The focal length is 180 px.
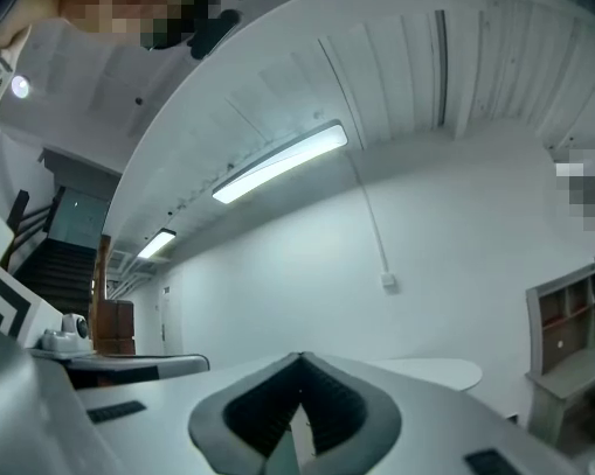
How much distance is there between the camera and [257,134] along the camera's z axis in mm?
1324

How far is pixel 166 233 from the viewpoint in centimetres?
181.8

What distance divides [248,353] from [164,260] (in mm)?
2370

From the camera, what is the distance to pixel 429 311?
36.03 inches

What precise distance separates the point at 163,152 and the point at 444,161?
90.19 inches

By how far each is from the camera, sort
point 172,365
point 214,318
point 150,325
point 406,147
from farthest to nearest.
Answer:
point 150,325, point 214,318, point 406,147, point 172,365

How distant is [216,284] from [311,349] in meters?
1.367

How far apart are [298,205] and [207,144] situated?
3.143 ft

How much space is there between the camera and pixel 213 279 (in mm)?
2031

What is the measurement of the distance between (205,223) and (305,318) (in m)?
1.933

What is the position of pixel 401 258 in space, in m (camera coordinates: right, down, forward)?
(0.728, 0.133, 1.116)

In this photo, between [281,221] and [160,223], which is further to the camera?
[160,223]

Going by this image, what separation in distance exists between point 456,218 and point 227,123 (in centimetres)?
178.3

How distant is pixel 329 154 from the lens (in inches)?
63.92

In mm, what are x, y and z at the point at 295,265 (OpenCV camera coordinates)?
(-21, 243, 1514)

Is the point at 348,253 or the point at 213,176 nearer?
the point at 348,253

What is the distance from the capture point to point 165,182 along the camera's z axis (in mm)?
1551

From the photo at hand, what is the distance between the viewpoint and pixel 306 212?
1.620 meters

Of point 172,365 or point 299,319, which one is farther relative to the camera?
point 299,319

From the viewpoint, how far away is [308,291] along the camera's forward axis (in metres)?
1.383

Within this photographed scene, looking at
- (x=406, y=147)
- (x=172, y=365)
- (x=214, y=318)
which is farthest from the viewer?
(x=214, y=318)

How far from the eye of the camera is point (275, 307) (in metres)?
1.487

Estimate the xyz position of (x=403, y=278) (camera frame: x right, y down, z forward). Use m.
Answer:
(0.729, 0.265, 1.068)
